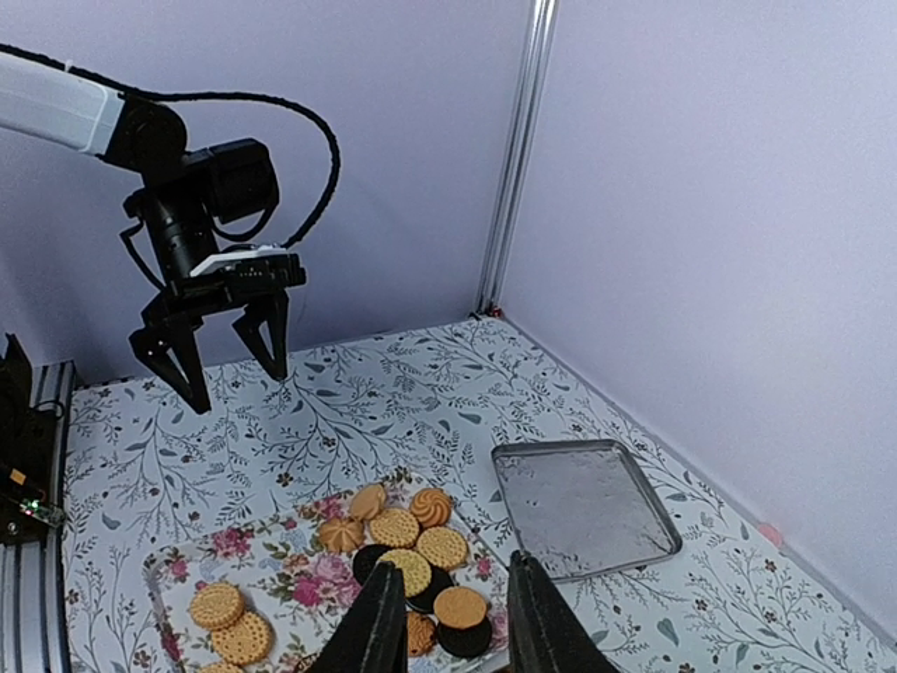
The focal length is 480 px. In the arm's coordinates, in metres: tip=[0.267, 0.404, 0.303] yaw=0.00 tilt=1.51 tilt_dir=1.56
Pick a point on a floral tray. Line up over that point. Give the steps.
Floral tray: at (300, 585)
Going straight down, the gripper lands: below the picture
Error right in the picture: about -0.092 m
Error up in the picture: about 0.156 m
Picture right, in the arm's axes = (cos(yaw), sin(yaw)) = (cos(0.00), sin(0.00)) = (1.000, 0.000)
Picture up, in the arm's axes = (-sin(yaw), cos(yaw)) = (0.000, 1.000)
Move = error right * picture right + error up * picture up = -0.092 * (1.000, 0.000) + 0.156 * (0.000, 1.000) = (-0.092, 0.156) m
Target = tip + move = (0.267, 0.404) + (-0.092, 0.156) = (0.175, 0.560) m
Distance to move = sqrt((-0.092)^2 + 0.156^2) = 0.181 m
Lined up already (within 0.02 m)? 0.181 >= 0.02, so no
